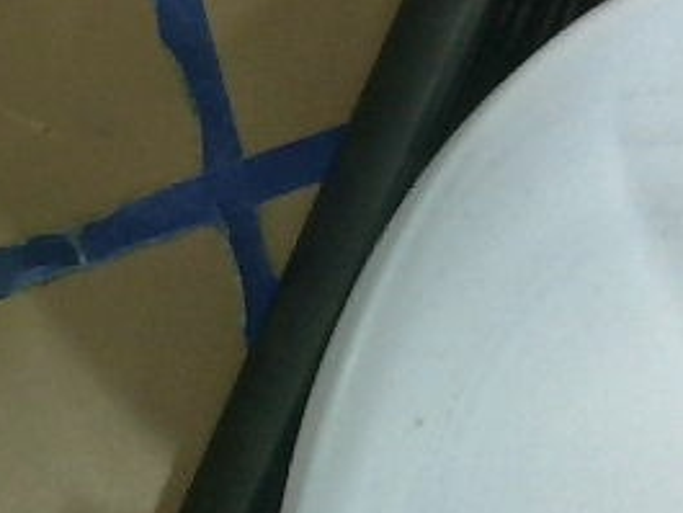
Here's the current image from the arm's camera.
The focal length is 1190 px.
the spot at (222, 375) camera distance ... 9.4 in
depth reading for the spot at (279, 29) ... 8.9 in
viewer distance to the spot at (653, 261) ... 8.5 in
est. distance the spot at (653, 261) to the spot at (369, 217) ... 1.9 in
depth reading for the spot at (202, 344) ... 9.3 in
